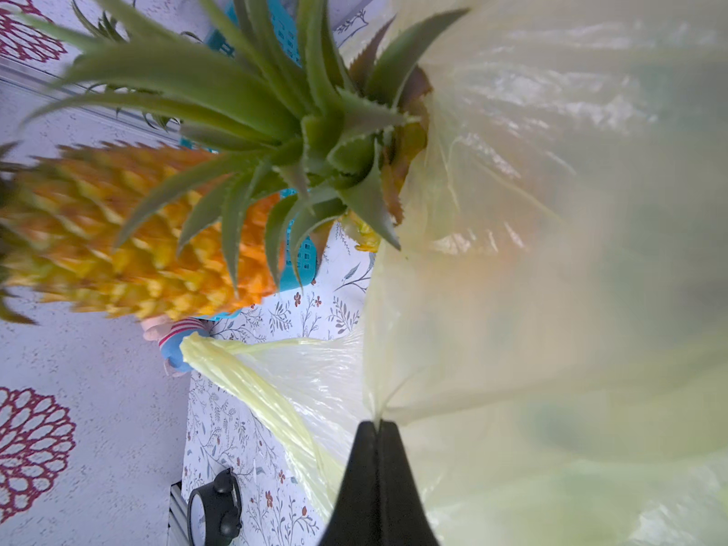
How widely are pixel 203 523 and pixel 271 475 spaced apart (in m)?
0.154

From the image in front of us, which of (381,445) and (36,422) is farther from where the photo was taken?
(36,422)

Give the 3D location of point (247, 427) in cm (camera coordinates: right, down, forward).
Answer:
(-17.7, 22.1, 48.0)

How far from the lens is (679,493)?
145 mm

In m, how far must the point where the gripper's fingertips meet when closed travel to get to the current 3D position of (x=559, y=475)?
0.148

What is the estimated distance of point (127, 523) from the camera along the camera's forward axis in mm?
658

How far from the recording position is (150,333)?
53.8cm

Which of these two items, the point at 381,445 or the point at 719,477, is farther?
the point at 719,477

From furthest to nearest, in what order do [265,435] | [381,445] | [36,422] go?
[36,422], [265,435], [381,445]

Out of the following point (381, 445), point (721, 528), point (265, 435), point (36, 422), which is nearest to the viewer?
point (381, 445)

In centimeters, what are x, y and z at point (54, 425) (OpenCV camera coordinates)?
(-56.2, 25.8, 58.8)

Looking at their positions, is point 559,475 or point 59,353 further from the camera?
point 59,353

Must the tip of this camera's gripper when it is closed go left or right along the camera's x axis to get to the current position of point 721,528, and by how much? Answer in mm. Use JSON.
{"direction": "right", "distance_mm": 161}

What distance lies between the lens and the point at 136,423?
0.672m

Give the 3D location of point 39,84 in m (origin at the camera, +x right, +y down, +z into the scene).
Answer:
(-0.577, -0.314, 0.568)

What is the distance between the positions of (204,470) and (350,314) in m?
0.476

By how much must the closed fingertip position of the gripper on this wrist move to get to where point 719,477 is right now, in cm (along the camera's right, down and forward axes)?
(16.2, 4.1, 4.1)

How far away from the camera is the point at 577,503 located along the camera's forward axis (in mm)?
170

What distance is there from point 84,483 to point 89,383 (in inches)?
6.88

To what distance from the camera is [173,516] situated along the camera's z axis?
0.686 m

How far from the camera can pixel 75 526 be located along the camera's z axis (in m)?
0.606

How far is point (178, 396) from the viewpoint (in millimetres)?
727

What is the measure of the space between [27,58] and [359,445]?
2.662ft

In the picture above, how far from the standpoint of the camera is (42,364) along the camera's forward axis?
1.902 feet

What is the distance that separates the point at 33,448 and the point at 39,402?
0.237ft

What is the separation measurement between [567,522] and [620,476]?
4.1cm
